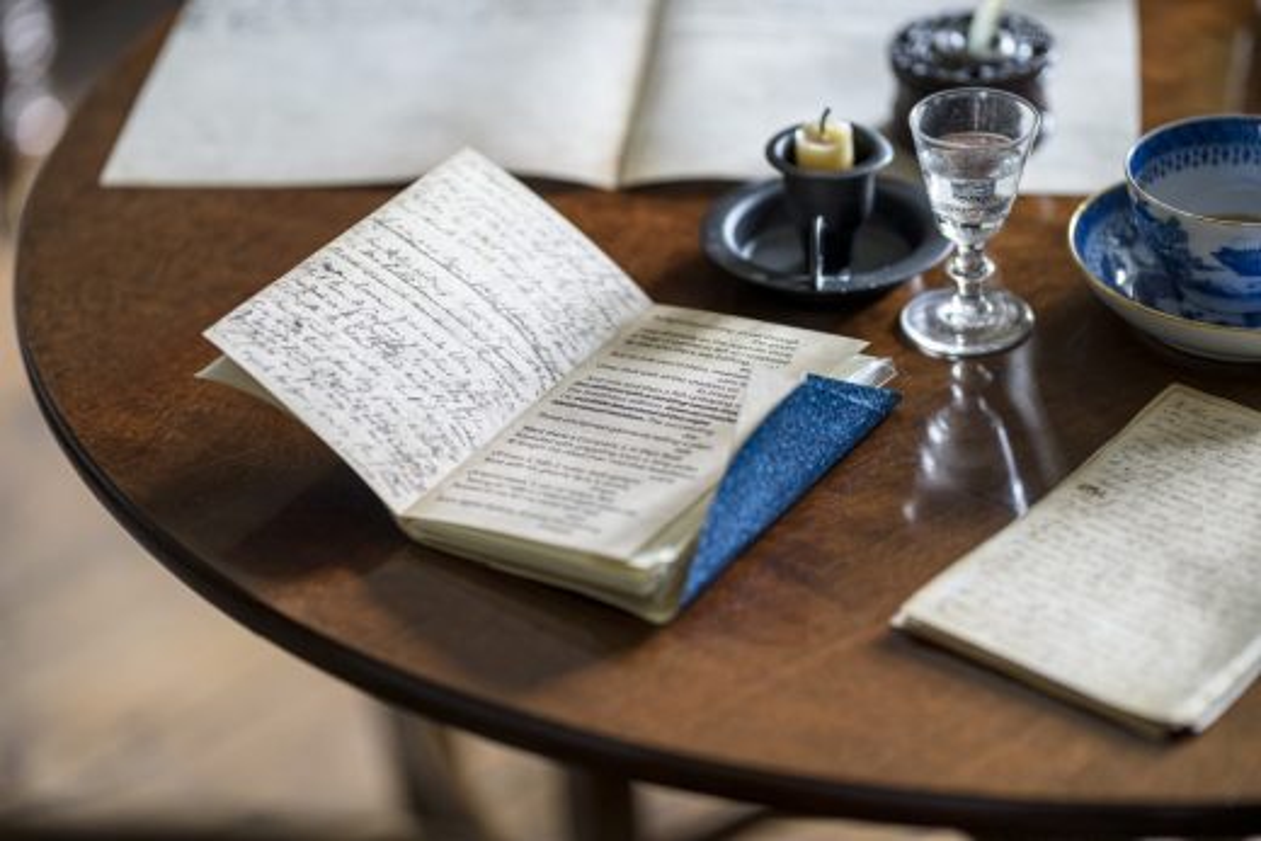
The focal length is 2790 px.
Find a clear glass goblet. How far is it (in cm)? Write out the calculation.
Pixel: (971, 216)
Edge pixels: (963, 355), (976, 88)
Apparent size = sqrt((976 - 963)^2 + (355 - 88)^2) = 267 px
Actual size ≈ 10.8 cm
Distance = focal length * actual size / apparent size = 2790 * 10.8 / 267 = 112.9 cm
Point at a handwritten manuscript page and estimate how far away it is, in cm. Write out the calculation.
Pixel: (430, 323)
Edge pixels: (275, 396), (595, 250)
Apparent size = sqrt((595 - 275)^2 + (396 - 250)^2) = 352 px
Actual size ≈ 13.8 cm
Distance = focal length * actual size / apparent size = 2790 * 13.8 / 352 = 109.4 cm
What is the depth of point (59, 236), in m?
1.269
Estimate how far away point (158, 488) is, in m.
1.083
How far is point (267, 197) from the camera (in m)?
1.289
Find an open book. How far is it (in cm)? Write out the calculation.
Pixel: (539, 393)
Edge pixels: (248, 301), (816, 476)
Apparent size = sqrt((816 - 248)^2 + (476 - 301)^2) = 594 px
Actual size ≈ 22.9 cm
Distance = focal length * actual size / apparent size = 2790 * 22.9 / 594 = 107.6 cm
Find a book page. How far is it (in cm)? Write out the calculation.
Pixel: (629, 432)
Edge pixels: (420, 519), (852, 340)
Apparent size = sqrt((852 - 420)^2 + (519 - 340)^2) = 468 px
Actual size ≈ 17.8 cm
Distance = focal length * actual size / apparent size = 2790 * 17.8 / 468 = 106.1 cm
